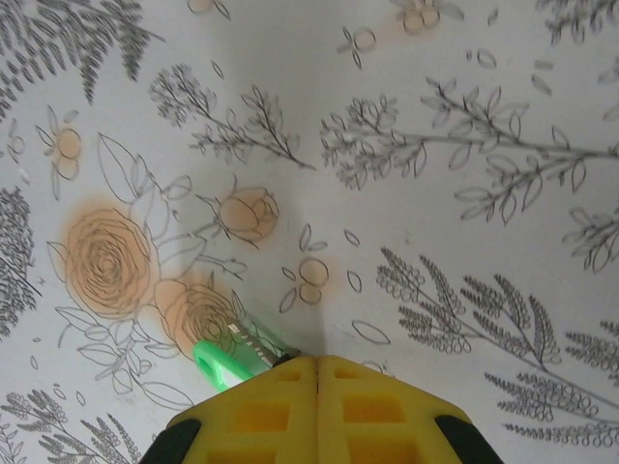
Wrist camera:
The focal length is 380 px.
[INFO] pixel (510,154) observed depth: 9.1 cm
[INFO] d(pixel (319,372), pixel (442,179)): 5.6 cm
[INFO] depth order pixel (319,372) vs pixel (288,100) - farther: Pixel (288,100)
